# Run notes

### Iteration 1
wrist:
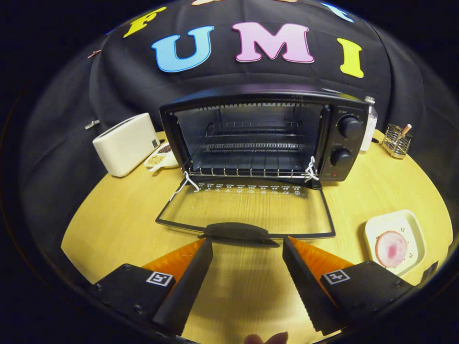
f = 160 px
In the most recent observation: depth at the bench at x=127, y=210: 0.29 m.

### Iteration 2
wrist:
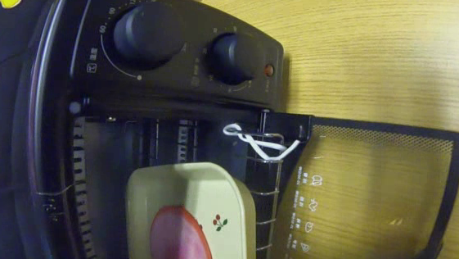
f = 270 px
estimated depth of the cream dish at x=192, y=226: 0.18 m.
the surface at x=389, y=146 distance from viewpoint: 0.17 m.
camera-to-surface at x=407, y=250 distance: 0.15 m.

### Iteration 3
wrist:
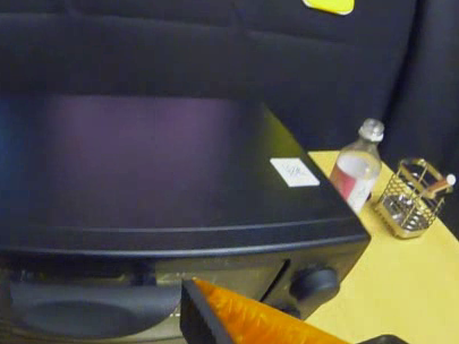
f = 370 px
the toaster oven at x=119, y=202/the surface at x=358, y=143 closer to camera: The toaster oven at x=119, y=202.
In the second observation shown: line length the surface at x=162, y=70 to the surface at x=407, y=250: 0.22 m.
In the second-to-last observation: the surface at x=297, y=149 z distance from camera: 0.18 m.
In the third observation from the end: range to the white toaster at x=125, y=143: 0.37 m.
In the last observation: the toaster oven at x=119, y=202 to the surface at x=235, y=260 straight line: 0.08 m.
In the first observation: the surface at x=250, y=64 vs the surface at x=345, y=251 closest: The surface at x=345, y=251.
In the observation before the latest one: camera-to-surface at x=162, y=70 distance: 0.13 m.
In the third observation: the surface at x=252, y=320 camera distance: 0.12 m.
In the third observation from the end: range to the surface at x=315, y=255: 0.09 m.
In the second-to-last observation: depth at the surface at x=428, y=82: 0.16 m.
